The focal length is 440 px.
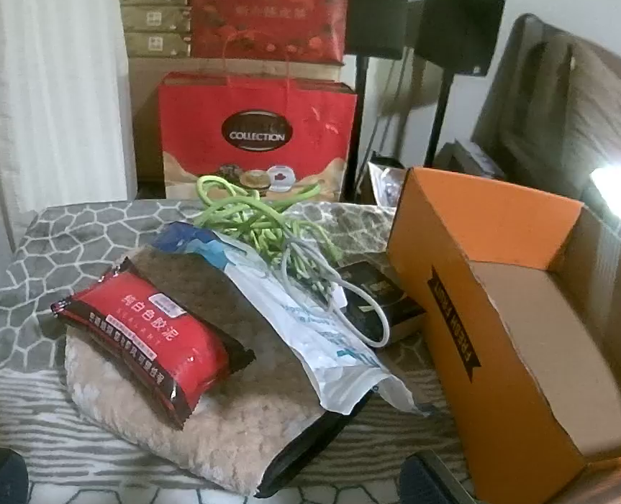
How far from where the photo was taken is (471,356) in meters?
0.271

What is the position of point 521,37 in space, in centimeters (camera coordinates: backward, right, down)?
(-105.6, 62.0, -61.8)

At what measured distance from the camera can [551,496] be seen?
17.6 centimetres

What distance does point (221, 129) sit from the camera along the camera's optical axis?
724 millimetres

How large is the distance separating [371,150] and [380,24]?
495 mm

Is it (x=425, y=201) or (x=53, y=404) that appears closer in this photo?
(x=53, y=404)

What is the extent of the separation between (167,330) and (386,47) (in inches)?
32.38

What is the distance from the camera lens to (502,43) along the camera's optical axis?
109.2 cm

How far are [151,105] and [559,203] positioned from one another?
68.5 cm

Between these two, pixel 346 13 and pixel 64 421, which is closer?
pixel 64 421

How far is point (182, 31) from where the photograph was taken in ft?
2.360

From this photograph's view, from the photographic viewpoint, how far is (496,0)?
868mm

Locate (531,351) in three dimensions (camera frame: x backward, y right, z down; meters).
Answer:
(-0.363, 0.204, 0.079)

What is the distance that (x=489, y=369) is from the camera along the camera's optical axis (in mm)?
246

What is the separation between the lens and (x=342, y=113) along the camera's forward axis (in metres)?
0.739

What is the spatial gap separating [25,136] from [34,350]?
0.832ft

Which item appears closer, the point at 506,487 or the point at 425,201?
the point at 506,487

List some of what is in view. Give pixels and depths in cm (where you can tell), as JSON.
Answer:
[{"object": "dark small box", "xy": [382, 292]}, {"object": "red packet", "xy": [155, 342], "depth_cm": 22.6}]
